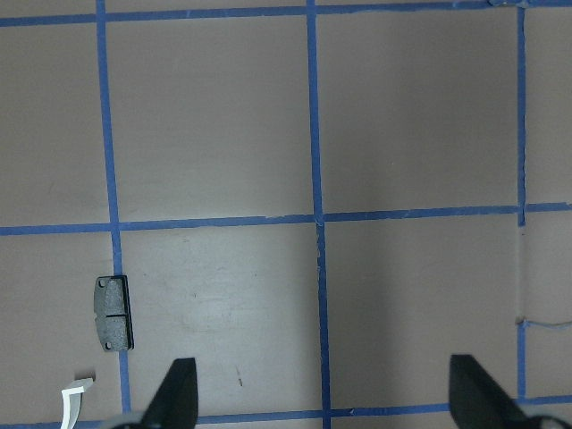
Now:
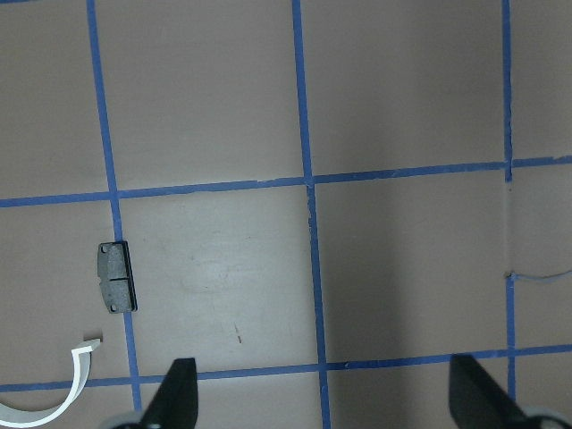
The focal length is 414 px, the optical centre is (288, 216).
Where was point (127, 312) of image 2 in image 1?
[123, 350]
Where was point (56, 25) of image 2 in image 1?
[64, 50]
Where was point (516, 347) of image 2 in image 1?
[526, 396]
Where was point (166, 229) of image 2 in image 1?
[168, 264]
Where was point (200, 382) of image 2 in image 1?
[197, 426]
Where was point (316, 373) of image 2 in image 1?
[320, 419]
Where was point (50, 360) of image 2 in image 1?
[38, 400]
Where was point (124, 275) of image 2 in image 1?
[122, 312]
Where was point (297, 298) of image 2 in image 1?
[302, 340]
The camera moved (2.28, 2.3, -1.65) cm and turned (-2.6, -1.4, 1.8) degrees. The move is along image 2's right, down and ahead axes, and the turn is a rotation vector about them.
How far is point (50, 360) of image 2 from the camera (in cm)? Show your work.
Match in image 1: (38, 400)
Lens distortion: small
With the camera's turn undone = (38, 400) rotated by (2.6, 1.4, -1.8) degrees = (62, 383)
Parallax in y = 383 − 360 = 23 px
Pixels from centre = 383 − 216 = 167 px
Depth = (focal length × move down − pixels from centre × move ahead) ÷ parallax = (414 × 2.3 − 167 × (-1.65)) ÷ 23 = (952.2 − (-275.55)) ÷ 23 = 1227.75 ÷ 23 = 53.4 cm
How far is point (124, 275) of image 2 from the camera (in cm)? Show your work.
Match in image 1: (122, 312)
Lens distortion: small
With the camera's turn undone = (122, 312) rotated by (2.6, 1.4, -1.8) degrees = (138, 296)
Parallax in y = 296 − 275 = 21 px
Pixels from centre = 296 − 216 = 80 px
Depth = (focal length × move down − pixels from centre × move ahead) ÷ parallax = (414 × 2.3 − 80 × (-1.65)) ÷ 21 = (952.2 − (-132)) ÷ 21 = 1084.2 ÷ 21 = 51.6 cm
